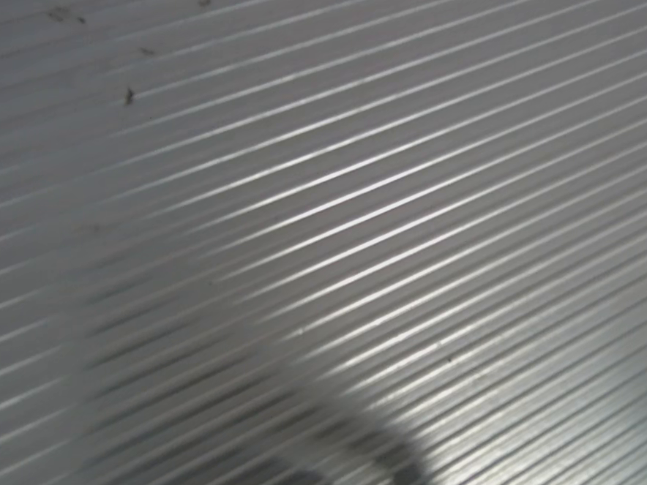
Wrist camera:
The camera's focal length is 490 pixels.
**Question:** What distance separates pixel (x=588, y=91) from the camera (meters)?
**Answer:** 0.117 meters

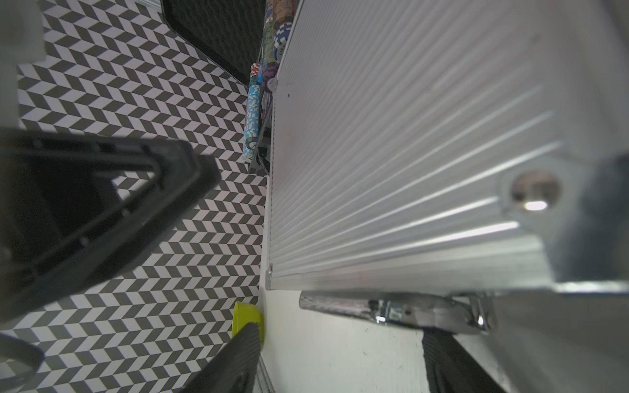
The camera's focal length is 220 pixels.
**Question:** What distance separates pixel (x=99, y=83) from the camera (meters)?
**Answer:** 0.471 meters

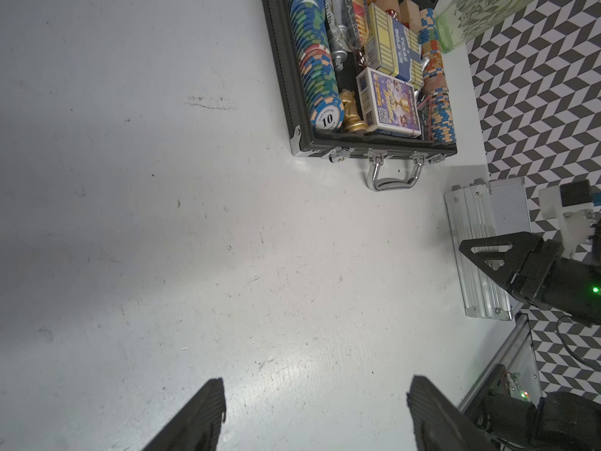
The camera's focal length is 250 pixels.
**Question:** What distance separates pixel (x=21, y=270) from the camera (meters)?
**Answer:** 0.130 meters

